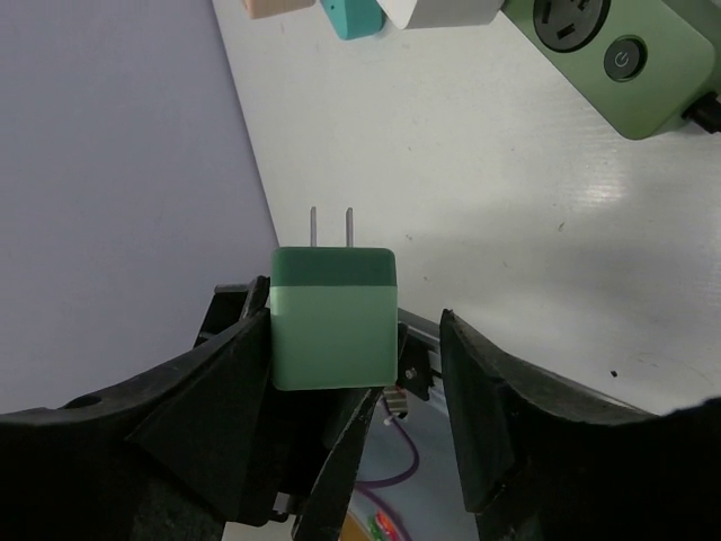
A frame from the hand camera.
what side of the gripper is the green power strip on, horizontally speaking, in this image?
Right
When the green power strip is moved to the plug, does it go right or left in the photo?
Left
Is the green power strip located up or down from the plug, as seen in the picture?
Up
